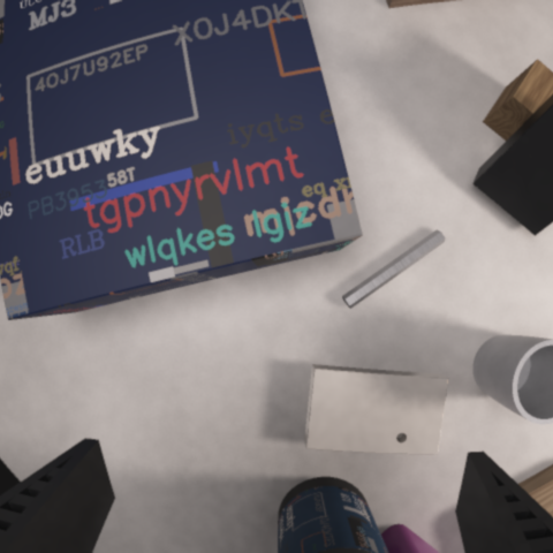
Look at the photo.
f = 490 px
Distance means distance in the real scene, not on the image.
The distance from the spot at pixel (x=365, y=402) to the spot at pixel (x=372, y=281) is 2.6 inches.
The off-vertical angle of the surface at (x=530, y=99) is 90°.
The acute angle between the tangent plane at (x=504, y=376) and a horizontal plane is 89°.
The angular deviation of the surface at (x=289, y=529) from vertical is 0°.
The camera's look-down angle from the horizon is 88°.
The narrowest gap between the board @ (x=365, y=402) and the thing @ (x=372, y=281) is 1.3 inches.
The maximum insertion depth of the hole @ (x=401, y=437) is 0.3 inches.
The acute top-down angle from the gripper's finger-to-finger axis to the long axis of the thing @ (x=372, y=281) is 35°.
